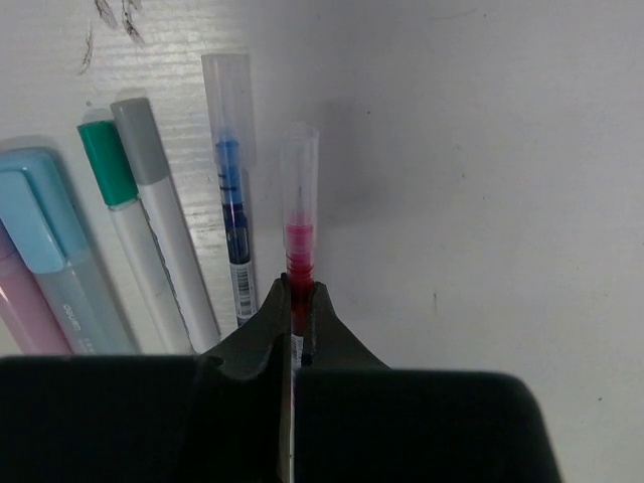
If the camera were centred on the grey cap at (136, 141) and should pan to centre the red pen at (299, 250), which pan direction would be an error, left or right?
left
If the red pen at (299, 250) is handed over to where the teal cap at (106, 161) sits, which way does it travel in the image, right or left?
left
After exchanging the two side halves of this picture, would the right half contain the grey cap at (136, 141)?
yes
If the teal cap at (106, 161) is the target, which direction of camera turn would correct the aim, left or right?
left
